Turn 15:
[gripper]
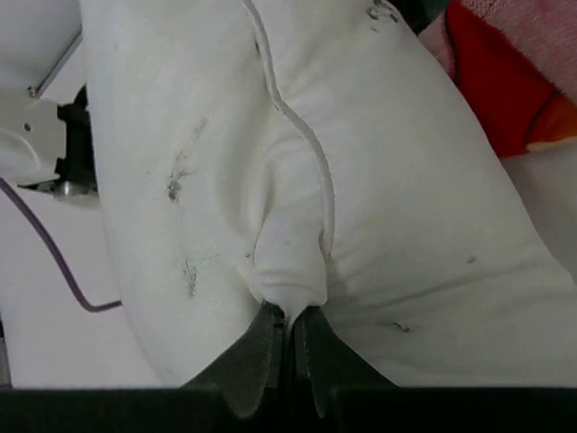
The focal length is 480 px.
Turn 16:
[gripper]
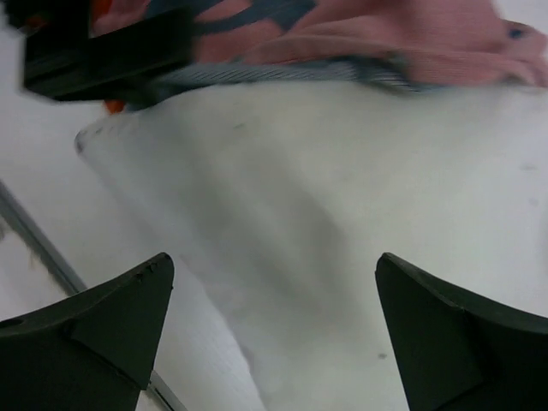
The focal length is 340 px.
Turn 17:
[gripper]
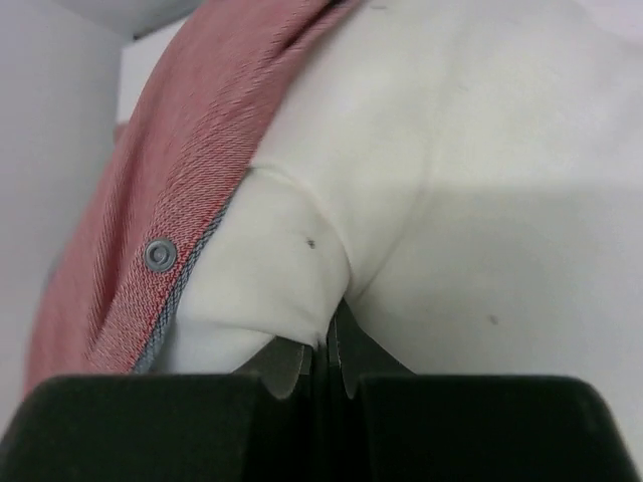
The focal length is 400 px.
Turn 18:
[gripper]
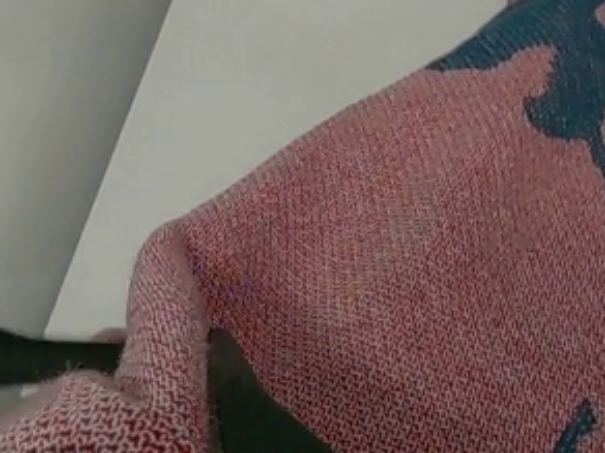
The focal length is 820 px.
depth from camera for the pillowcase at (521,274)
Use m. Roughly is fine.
0.20
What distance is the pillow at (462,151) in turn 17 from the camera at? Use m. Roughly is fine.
0.16
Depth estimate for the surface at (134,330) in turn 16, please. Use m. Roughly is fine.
0.11
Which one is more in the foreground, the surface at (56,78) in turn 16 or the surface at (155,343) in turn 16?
surface at (155,343) in turn 16
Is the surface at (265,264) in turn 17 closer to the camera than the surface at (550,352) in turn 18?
yes
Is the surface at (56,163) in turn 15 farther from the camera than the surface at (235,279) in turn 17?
yes
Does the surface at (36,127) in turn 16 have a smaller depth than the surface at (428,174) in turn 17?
no
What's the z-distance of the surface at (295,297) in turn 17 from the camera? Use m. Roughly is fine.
0.11
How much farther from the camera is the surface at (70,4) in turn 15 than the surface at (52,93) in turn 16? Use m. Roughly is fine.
0.58
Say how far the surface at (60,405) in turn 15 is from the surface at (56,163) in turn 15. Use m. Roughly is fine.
0.41
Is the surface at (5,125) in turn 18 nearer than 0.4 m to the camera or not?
no
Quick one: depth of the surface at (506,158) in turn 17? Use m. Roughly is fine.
0.16
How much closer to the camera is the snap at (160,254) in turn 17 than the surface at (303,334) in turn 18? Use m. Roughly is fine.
0.06
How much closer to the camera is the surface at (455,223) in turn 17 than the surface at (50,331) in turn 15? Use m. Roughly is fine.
0.51
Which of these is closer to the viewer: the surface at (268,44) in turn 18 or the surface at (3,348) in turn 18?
surface at (3,348) in turn 18
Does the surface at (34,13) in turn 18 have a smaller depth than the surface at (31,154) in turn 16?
no
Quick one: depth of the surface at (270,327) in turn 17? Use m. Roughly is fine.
0.11
